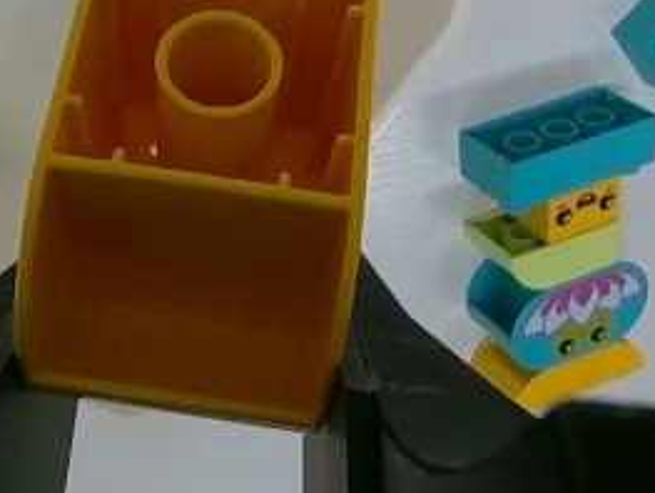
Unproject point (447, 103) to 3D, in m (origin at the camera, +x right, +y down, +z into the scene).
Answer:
(0.042, -0.052, 0.358)

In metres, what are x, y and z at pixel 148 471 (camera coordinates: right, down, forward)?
(-0.069, 0.085, 0.375)

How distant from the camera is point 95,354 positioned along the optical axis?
107 mm

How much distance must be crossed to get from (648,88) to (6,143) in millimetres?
252

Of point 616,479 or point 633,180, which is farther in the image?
point 633,180

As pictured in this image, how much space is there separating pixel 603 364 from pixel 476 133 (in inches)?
4.55

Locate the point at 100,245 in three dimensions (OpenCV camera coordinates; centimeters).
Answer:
(-2.5, 0.0, 10.7)

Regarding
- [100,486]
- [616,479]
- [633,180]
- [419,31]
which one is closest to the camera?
[616,479]

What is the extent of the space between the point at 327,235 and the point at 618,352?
1.098 feet

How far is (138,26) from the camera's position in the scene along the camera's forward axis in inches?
4.86

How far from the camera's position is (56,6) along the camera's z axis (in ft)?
0.906

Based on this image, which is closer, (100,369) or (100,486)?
(100,369)

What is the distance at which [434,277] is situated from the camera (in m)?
0.394

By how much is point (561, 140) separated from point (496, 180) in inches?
1.10

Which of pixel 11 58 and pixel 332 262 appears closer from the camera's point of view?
pixel 332 262

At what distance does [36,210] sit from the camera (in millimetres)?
96

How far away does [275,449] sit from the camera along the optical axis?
15.72 inches

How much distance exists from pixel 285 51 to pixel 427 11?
113 millimetres

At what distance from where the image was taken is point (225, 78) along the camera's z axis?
0.393 ft

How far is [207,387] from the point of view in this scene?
0.348 feet

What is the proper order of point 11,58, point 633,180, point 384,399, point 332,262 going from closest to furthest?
point 384,399 < point 332,262 < point 11,58 < point 633,180

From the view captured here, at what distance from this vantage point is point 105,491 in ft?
1.216

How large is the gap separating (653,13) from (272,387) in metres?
0.307
